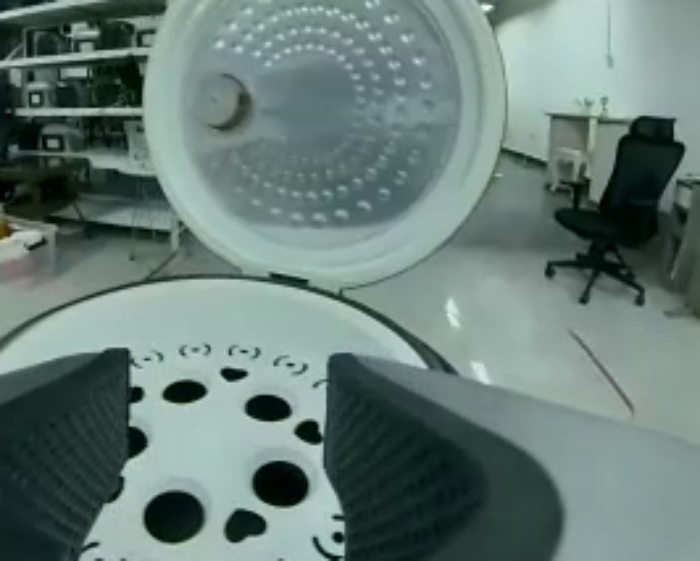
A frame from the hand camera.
please estimate depth for the spot at pixel 585,272
Round it.

2.75 meters

How far does the camera sit from the spot at pixel 440,88? Round it.

0.24 meters

Tell me how much more distant the spot at pixel 38,248 is than the spot at pixel 190,101. Round it.

1.62 meters

